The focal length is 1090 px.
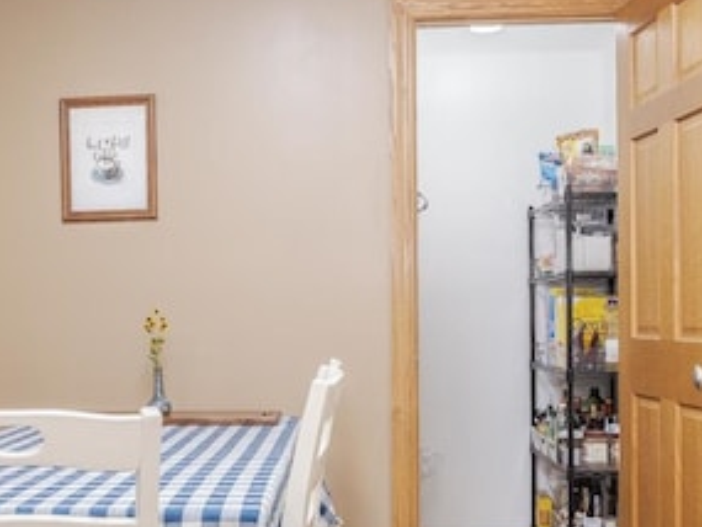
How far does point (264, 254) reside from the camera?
3559 millimetres

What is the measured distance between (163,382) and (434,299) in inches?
74.4

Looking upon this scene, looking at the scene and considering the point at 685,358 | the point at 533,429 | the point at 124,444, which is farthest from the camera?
the point at 533,429

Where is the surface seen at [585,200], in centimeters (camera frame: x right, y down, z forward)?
(88, -23, 439)

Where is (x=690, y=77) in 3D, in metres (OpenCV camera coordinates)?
(0.83, -0.46, 2.92)

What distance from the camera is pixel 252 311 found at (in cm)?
355

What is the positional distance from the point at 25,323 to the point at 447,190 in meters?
2.27

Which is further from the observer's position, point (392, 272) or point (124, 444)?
point (392, 272)

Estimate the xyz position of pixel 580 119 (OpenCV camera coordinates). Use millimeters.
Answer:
(1013, -642, 5188)

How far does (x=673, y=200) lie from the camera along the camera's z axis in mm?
3018

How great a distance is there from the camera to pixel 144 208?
3.55m

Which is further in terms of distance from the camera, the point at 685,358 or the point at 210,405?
the point at 210,405

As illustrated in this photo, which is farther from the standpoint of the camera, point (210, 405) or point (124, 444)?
point (210, 405)

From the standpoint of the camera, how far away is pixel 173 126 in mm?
3574

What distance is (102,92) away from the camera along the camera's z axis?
357 cm

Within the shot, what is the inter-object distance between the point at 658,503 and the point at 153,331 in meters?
1.58

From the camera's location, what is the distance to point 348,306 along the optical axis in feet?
11.6

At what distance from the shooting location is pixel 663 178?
3.08m

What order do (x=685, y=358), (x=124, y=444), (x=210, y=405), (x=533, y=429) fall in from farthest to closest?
(x=533, y=429) > (x=210, y=405) > (x=685, y=358) > (x=124, y=444)

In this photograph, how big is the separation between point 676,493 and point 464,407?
215 centimetres

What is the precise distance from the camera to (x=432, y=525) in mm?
5028

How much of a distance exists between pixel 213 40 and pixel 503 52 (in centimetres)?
194

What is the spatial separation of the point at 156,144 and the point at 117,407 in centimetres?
88
